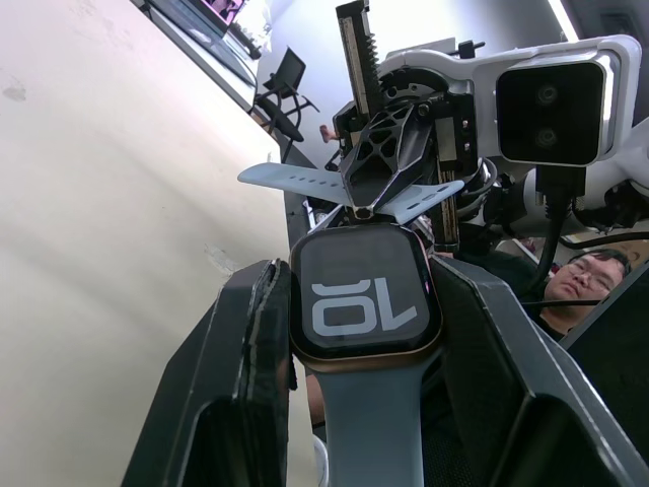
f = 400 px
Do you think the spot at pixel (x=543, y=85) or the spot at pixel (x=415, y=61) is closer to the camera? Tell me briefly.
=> The closer one is the spot at pixel (x=543, y=85).
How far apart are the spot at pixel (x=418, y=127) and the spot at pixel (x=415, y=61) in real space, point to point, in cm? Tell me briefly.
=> I'd say 4.0 centimeters.
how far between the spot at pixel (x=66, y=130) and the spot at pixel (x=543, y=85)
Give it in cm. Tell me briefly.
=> I get 26.6 centimeters.
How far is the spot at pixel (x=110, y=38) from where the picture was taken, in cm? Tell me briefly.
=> About 42.1 centimeters from the camera.
